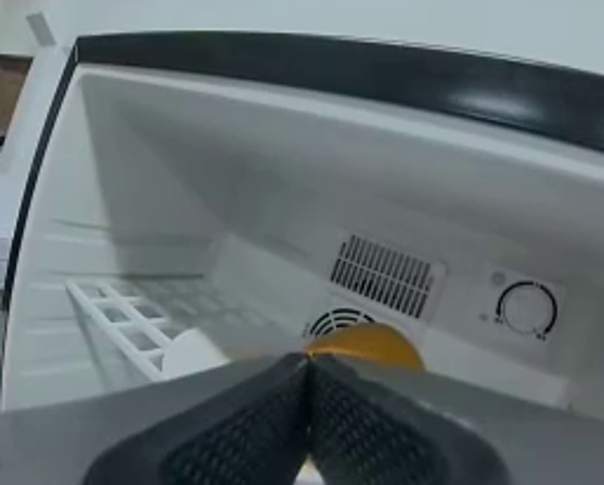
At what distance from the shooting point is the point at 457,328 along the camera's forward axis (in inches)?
10.52

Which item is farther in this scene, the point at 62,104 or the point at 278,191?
the point at 278,191

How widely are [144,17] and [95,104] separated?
1.553 metres

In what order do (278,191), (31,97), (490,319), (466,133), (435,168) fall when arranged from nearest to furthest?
(466,133), (435,168), (490,319), (278,191), (31,97)

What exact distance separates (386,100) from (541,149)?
48 mm

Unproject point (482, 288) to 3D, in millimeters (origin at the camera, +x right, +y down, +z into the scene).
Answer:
(140, 39, 260)

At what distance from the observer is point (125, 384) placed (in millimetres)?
343

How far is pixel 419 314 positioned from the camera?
283mm

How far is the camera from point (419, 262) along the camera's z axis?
0.286m

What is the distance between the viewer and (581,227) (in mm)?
129

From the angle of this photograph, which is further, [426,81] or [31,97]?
[31,97]

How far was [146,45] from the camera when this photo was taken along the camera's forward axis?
6.62 inches

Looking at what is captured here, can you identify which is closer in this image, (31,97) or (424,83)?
(424,83)

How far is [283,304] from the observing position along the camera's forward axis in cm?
34.4

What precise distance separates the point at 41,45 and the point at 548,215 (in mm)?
2780

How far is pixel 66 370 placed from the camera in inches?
10.99

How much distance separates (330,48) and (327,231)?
225mm

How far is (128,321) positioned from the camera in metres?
0.236

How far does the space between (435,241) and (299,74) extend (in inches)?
8.00

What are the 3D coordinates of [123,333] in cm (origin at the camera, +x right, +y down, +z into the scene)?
(-11.6, 6.2, 21.9)

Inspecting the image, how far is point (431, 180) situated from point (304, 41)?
0.081m

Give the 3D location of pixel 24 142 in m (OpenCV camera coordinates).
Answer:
(-1.709, -0.551, 1.778)

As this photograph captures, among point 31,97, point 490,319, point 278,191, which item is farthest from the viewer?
point 31,97
